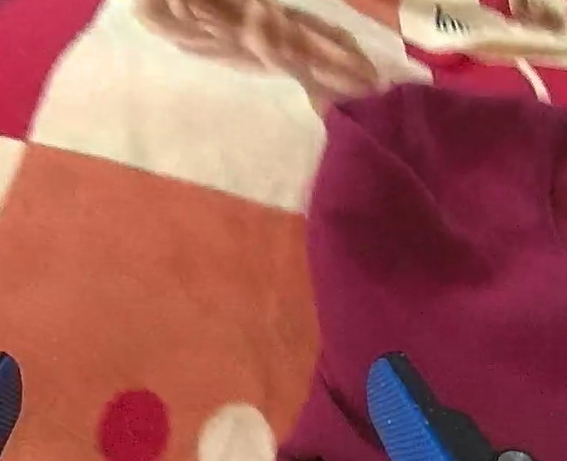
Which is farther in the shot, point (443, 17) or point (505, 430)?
point (443, 17)

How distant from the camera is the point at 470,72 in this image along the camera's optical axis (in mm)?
429

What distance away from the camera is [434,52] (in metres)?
0.43

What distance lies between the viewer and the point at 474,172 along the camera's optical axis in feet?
0.86

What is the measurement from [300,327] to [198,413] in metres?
0.06

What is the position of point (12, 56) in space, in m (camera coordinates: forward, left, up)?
(0.255, 0.154, 0.102)

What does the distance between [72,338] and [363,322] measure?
11.6 centimetres

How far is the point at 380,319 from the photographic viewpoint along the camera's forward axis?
0.659 feet

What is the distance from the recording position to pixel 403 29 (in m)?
0.45

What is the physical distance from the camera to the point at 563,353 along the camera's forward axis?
231mm

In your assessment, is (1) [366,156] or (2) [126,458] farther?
(1) [366,156]

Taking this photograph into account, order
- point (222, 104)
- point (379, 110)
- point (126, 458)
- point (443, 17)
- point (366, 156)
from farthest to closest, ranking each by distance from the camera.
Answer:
point (443, 17) > point (222, 104) > point (379, 110) > point (366, 156) > point (126, 458)

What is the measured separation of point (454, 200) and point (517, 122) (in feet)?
0.20

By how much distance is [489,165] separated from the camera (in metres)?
0.26

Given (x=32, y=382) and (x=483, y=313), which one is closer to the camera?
(x=32, y=382)

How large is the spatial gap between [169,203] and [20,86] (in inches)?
4.37

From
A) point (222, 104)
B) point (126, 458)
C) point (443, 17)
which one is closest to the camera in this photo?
point (126, 458)

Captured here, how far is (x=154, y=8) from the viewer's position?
0.32 m

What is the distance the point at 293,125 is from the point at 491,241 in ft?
0.40

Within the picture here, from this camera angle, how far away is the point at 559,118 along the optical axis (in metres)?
0.26

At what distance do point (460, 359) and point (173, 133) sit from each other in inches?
6.91

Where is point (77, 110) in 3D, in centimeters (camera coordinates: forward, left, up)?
(24.4, 10.4, 6.2)

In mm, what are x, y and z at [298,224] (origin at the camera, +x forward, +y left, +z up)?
(247, -7, 3)
